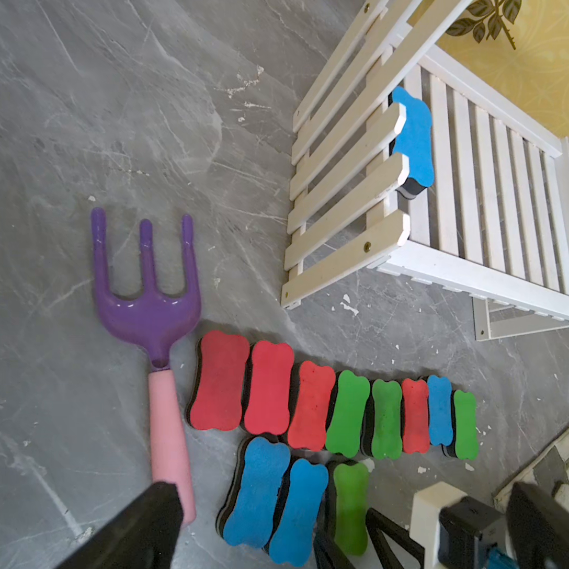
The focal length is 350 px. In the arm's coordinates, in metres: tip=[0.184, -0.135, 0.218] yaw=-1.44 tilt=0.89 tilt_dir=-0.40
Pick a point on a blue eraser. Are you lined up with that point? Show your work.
Blue eraser: at (310, 476)
Where the gripper would land, going straight down: (189, 440)
Gap right in the picture ≈ 0.098 m
Gap up in the picture ≈ -0.031 m
Picture right, in the arm's axes = (cos(yaw), sin(yaw)) = (cos(-1.44), sin(-1.44)) = (0.130, -0.991)
Picture up, in the arm's axes = (-sin(yaw), cos(yaw)) = (0.991, 0.130)
Move = gap right × picture right + gap up × picture up = 0.098 × (0.130, -0.991) + (-0.031) × (0.991, 0.130) = (-0.018, -0.101) m
Target = tip + move = (0.184, -0.135) + (-0.018, -0.101) = (0.166, -0.236) m
Distance to move = √((-0.018)² + (-0.101)²) = 0.103 m
Lined up (within 0.02 m)? 0.103 ≥ 0.02, so no
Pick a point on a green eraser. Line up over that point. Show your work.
Green eraser: at (352, 386)
Where the gripper would land, going straight down: (189, 440)
Gap right in the picture ≈ 0.142 m
Gap up in the picture ≈ 0.041 m
Picture right, in the arm's axes = (cos(yaw), sin(yaw)) = (cos(-1.44), sin(-1.44)) = (0.130, -0.991)
Picture up, in the arm's axes = (-sin(yaw), cos(yaw)) = (0.991, 0.130)
Move = gap right × picture right + gap up × picture up = 0.142 × (0.130, -0.991) + 0.041 × (0.991, 0.130) = (0.059, -0.135) m
Target = tip + move = (0.184, -0.135) + (0.059, -0.135) = (0.243, -0.270) m
Distance to move = √(0.059² + (-0.135)²) = 0.147 m
Lined up before the move (within 0.02 m)? 0.147 ≥ 0.02, so no
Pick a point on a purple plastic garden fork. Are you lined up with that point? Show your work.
Purple plastic garden fork: at (149, 321)
Where the gripper would land, going straight down: (189, 440)
Gap right in the picture ≈ -0.039 m
Gap up in the picture ≈ 0.082 m
Picture right, in the arm's axes = (cos(yaw), sin(yaw)) = (cos(-1.44), sin(-1.44)) = (0.130, -0.991)
Picture up, in the arm's axes = (-sin(yaw), cos(yaw)) = (0.991, 0.130)
Move = gap right × picture right + gap up × picture up = -0.039 × (0.130, -0.991) + 0.082 × (0.991, 0.130) = (0.076, 0.049) m
Target = tip + move = (0.184, -0.135) + (0.076, 0.049) = (0.260, -0.086) m
Distance to move = √(0.076² + 0.049²) = 0.090 m
Lined up (within 0.02 m)? 0.090 ≥ 0.02, so no
